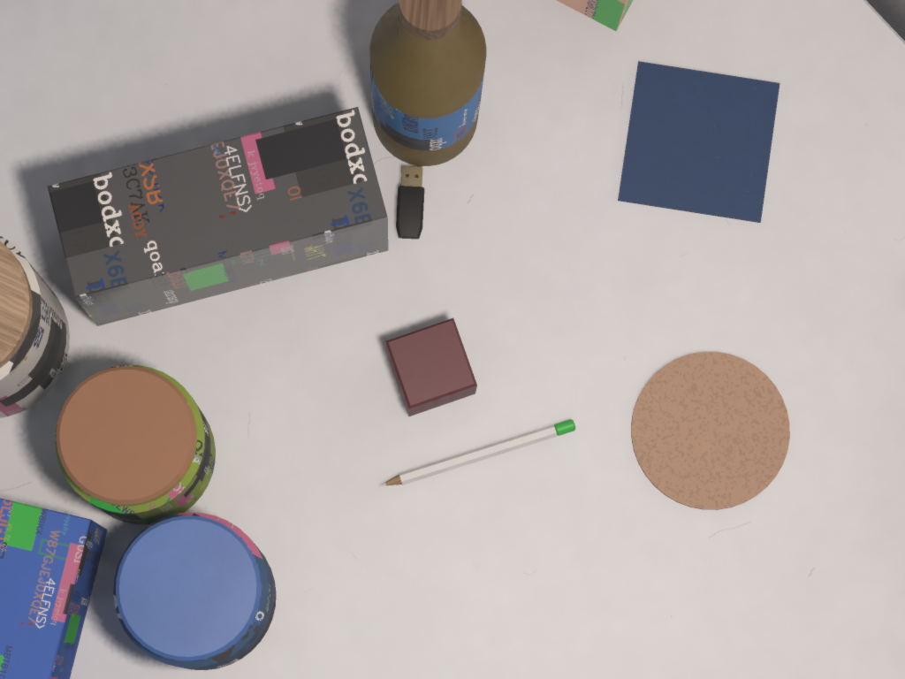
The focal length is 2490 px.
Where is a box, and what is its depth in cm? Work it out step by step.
Pixel: (221, 217)
Edges: (65, 257), (376, 178)
Span in the image = sqrt((376 - 65)**2 + (257 - 178)**2) = 321 px
Real span ~ 16.7 cm
Depth = focal length * real span / span in the image = 2490 * 16.7 / 321 = 129.5 cm
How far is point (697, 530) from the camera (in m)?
1.38
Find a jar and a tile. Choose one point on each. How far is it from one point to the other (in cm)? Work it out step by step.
Jar: pixel (135, 444), depth ~ 127.8 cm
Tile: pixel (699, 141), depth ~ 141.4 cm
Gap in the image plane ~ 34.5 cm
Depth gap = 141.4 - 127.8 = 13.6 cm
Distance = sqrt(gap in the image plane**2 + depth gap**2) = sqrt(34.5**2 + 13.6**2) = 37.1 cm
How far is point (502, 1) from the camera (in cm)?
142.6
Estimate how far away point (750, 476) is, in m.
1.39
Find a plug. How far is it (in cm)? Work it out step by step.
Pixel: (410, 203)
Edges: (408, 237), (412, 166)
Span in the image = sqrt((412 - 408)**2 + (237 - 166)**2) = 71 px
Real span ~ 4.1 cm
Depth = focal length * real span / span in the image = 2490 * 4.1 / 71 = 143.8 cm
